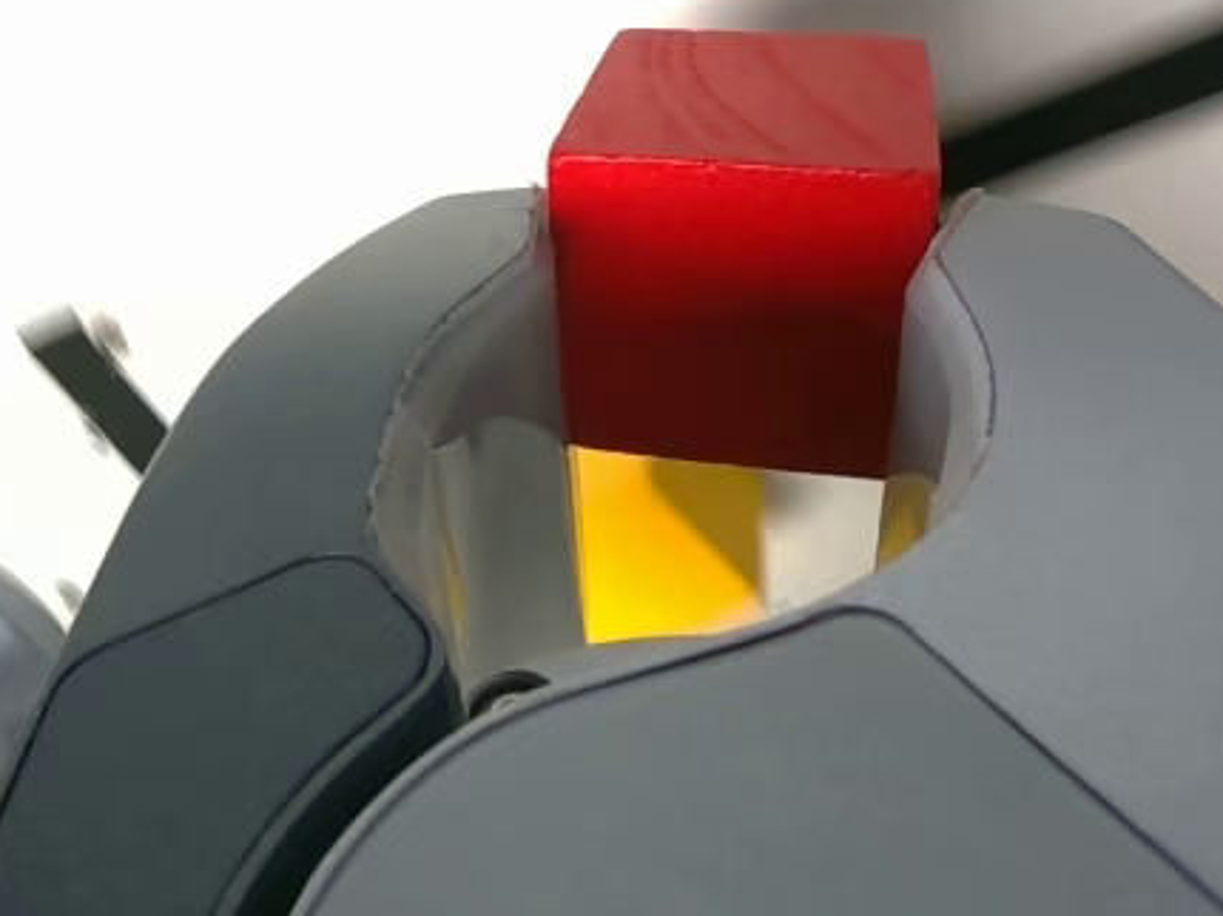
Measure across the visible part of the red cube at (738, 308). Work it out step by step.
Physical span ≈ 4.8 cm
Edge pixels: (732, 462), (749, 35)
Span in the image = sqrt((749 - 732)^2 + (462 - 35)^2) = 427 px
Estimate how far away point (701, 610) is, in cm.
23.0
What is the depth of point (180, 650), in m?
0.071
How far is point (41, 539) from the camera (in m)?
0.312
